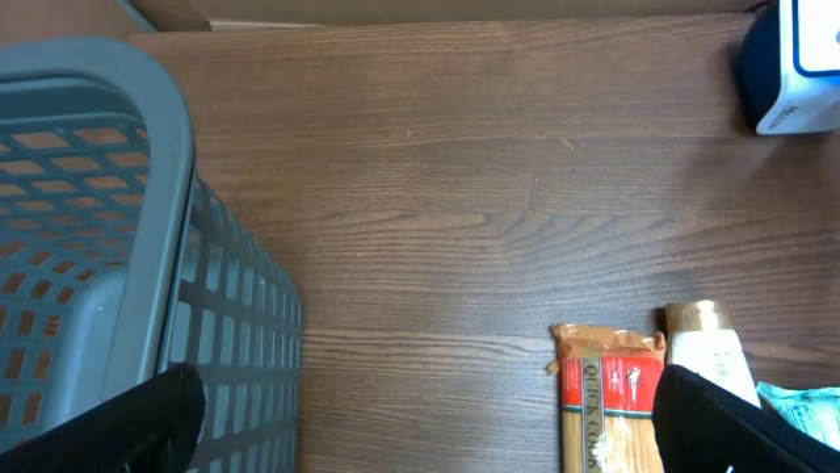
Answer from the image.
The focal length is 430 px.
The forward distance from the fingertips along the gripper's pointing direction to the teal packet is 6.7 in.
The distance separating the grey plastic basket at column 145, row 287 from the fingertips is 4.3 in.
Seen from the hand camera, aiming at the teal packet calls for a shift down.
